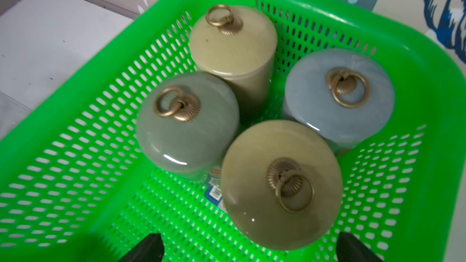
If the photo were rotated a quarter turn clockwise, would the grey-blue tea canister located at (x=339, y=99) end up nearer the bottom or top?
bottom

Should a planner that only sees the left half of the picture be able to grasp the grey-blue tea canister?
no

